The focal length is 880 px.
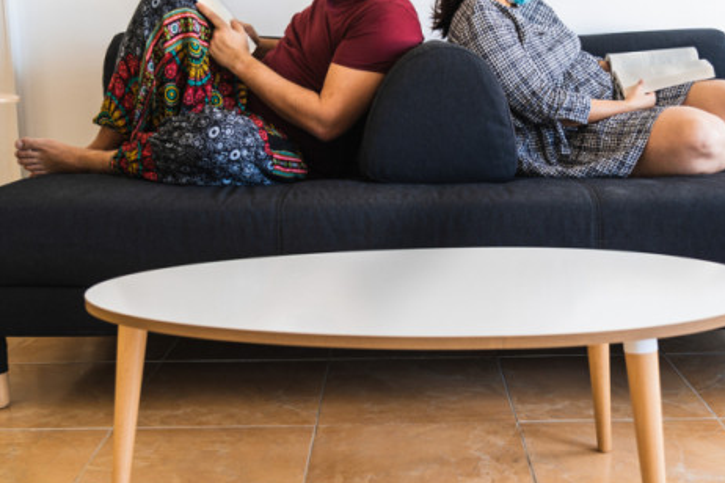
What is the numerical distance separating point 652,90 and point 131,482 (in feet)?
5.03

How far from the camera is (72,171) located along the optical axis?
208cm

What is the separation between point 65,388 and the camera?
1926mm

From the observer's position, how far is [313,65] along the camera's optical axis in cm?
205

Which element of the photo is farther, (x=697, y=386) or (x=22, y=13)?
(x=22, y=13)

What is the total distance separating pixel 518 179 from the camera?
6.28 feet

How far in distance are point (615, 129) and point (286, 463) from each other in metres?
1.07

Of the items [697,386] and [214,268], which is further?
[697,386]

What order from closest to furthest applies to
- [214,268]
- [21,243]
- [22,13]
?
[214,268], [21,243], [22,13]

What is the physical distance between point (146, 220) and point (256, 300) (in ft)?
1.96

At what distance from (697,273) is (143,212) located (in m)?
1.03

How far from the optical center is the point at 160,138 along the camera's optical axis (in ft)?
6.20

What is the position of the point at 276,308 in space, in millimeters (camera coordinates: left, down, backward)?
(112, 88, -1171)

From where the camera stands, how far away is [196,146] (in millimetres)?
1846

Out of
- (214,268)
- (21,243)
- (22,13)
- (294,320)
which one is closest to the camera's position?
(294,320)

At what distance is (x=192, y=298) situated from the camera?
1.24 m

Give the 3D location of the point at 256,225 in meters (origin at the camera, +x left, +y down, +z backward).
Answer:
(0.21, -0.03, -1.73)

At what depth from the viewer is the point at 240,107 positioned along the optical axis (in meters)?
2.06

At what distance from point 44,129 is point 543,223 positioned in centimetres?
180

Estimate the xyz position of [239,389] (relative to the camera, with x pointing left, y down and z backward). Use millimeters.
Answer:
(261, 316, -1908)

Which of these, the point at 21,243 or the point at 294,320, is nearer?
the point at 294,320

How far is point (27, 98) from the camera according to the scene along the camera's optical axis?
2.82 m

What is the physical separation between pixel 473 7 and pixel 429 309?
3.65 feet
